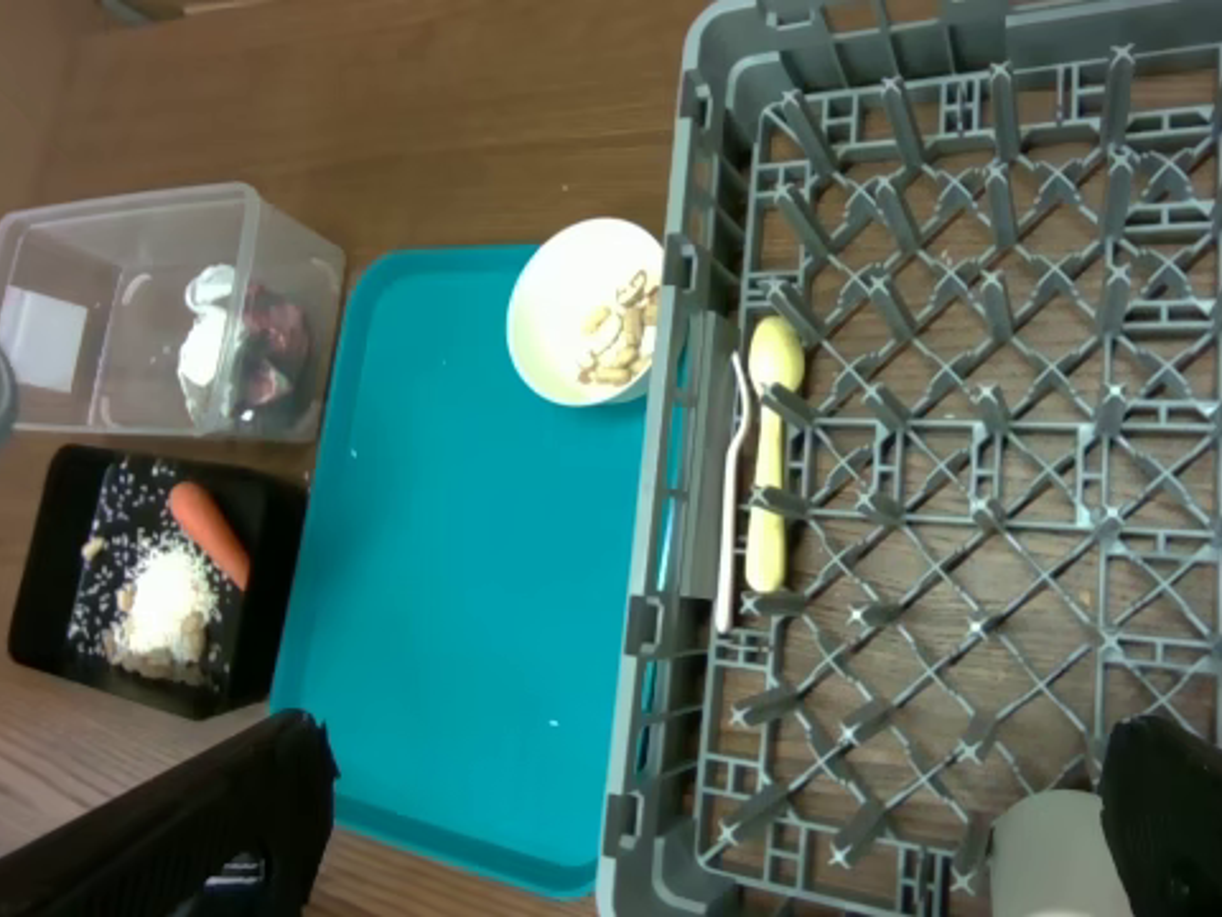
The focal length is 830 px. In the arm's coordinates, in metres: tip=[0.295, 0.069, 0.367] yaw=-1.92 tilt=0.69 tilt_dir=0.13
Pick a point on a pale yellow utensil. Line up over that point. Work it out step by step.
Pale yellow utensil: pixel (777, 365)
Going straight down, the gripper lands at: (968, 637)
Gap right in the image ≈ -0.096 m
Gap up in the image ≈ 0.148 m
Image right, in the arm's axes = (cos(yaw), sin(yaw)) = (cos(-1.92), sin(-1.92)) = (-0.342, -0.940)
Image up, in the arm's axes = (-sin(yaw), cos(yaw)) = (0.940, -0.342)
Move = gap right × image right + gap up × image up = -0.096 × (-0.342, -0.940) + 0.148 × (0.940, -0.342) = (0.172, 0.040) m
Target = tip + move = (0.295, 0.069) + (0.172, 0.040) = (0.467, 0.109) m
Distance to move = √(0.172² + 0.040²) = 0.177 m
Lined up before the move (within 0.02 m)? 0.177 ≥ 0.02, so no
